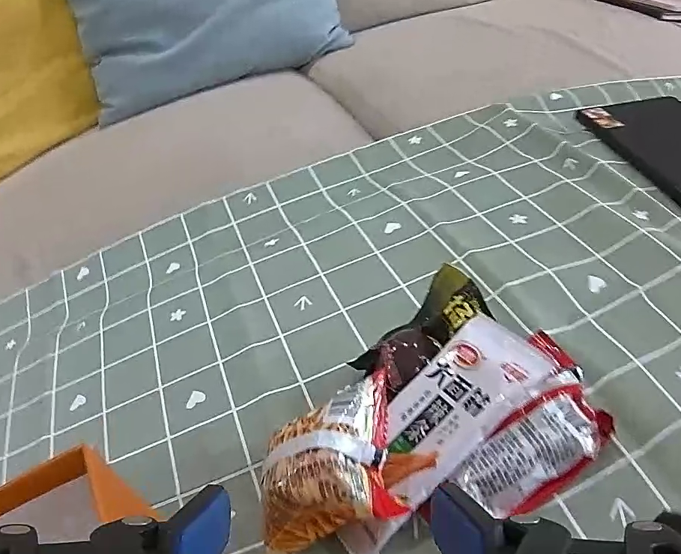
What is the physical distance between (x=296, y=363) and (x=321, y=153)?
0.312 meters

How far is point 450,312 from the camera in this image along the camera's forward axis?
0.307 meters

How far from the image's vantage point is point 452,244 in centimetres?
41.9

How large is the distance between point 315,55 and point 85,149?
389 millimetres

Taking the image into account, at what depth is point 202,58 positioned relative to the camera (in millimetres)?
828

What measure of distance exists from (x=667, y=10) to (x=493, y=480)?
95.9cm

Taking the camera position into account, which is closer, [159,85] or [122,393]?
[122,393]

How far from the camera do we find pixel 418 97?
2.159 feet

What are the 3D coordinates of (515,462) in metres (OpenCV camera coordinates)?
(0.083, 0.085, 0.245)

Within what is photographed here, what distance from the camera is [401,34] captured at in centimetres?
85.1

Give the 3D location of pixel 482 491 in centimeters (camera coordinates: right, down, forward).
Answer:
(6.7, 9.9, 24.3)

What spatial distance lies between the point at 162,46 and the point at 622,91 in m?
0.673

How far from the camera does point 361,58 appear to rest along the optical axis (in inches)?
31.65

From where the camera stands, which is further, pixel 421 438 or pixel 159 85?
pixel 159 85

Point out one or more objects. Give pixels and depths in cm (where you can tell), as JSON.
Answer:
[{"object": "orange box", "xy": [118, 498]}, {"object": "snack packets", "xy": [434, 423], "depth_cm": 26.4}]

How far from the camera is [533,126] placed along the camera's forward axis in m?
0.541

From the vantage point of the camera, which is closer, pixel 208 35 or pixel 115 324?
pixel 115 324

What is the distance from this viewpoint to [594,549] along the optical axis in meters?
0.085
